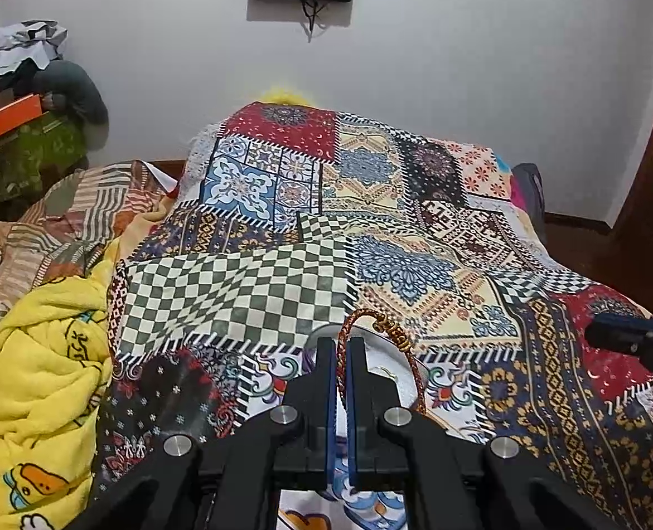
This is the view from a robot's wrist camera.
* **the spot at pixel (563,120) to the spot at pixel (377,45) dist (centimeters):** 104.3
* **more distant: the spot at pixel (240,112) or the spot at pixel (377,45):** spot at pixel (377,45)
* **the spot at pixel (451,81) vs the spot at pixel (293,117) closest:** spot at pixel (293,117)
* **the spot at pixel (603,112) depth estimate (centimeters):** 128.5
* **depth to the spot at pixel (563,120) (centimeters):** 134.7
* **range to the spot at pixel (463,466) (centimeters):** 6.2
